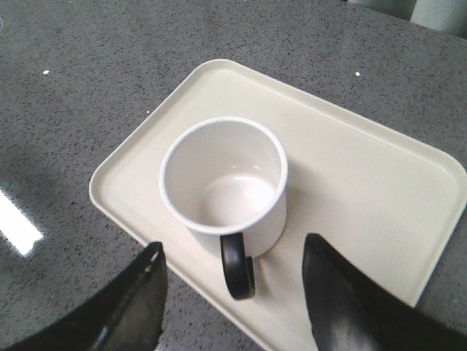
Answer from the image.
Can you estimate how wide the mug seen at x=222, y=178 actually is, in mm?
About 81 mm across.

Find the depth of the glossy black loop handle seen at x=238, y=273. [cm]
Its depth is about 23.6 cm.

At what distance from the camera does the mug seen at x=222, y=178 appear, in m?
Around 0.352 m.

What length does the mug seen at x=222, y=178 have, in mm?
I'd say 116 mm.

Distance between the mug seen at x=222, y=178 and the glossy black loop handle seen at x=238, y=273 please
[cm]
Close to 13.0 cm.

